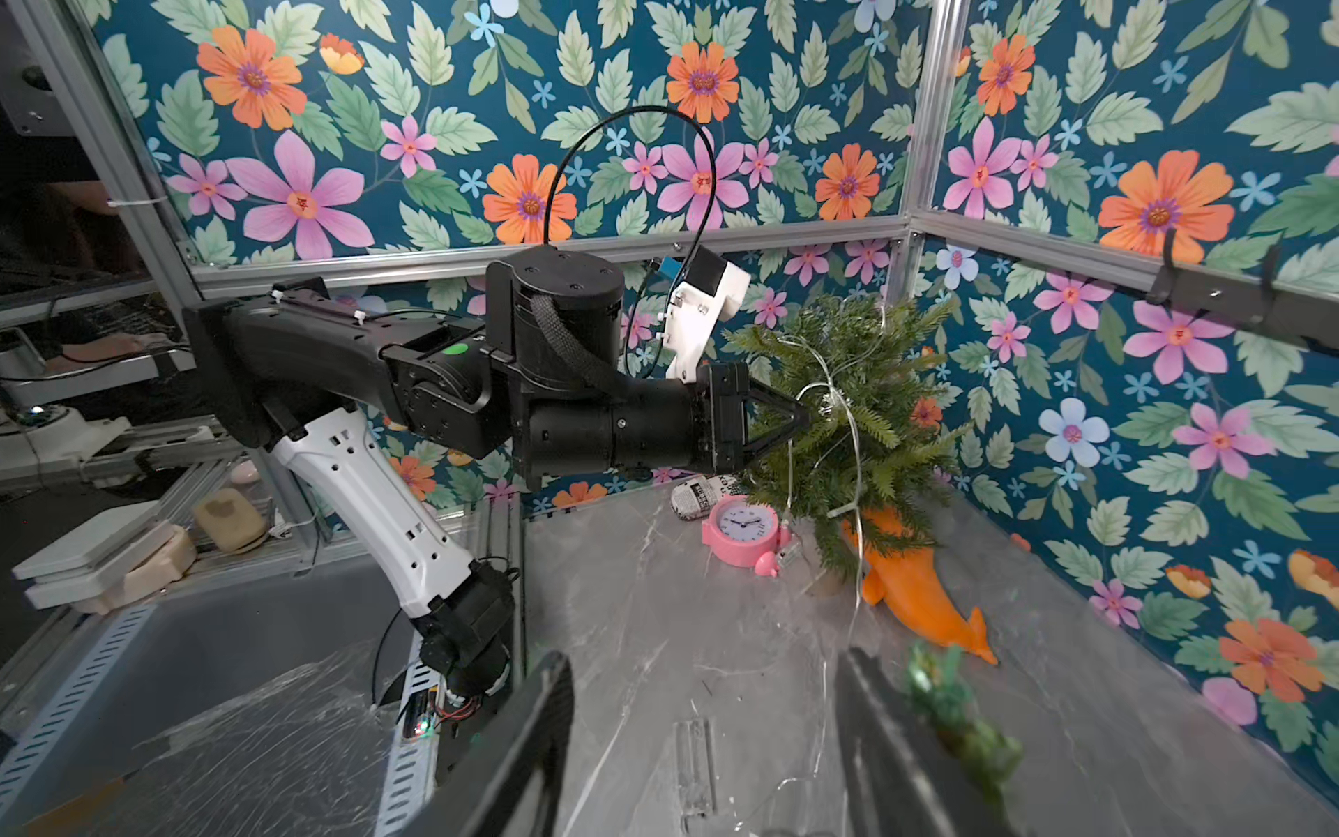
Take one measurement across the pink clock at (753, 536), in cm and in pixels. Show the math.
True size ~ 11.6 cm
Edge pixels: (707, 519), (781, 546)
Size in pixels = sqrt((781 - 707)**2 + (546 - 519)**2) = 79 px
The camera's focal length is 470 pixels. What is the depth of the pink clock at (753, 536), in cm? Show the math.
Distance = focal length * true size / size in pixels = 470 * 11.6 / 79 = 69.0 cm
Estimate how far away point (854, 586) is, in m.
0.660
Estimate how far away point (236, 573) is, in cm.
69.3
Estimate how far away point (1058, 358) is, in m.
0.639
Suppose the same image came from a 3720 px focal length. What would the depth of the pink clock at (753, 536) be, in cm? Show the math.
Distance = focal length * true size / size in pixels = 3720 * 11.6 / 79 = 546.2 cm
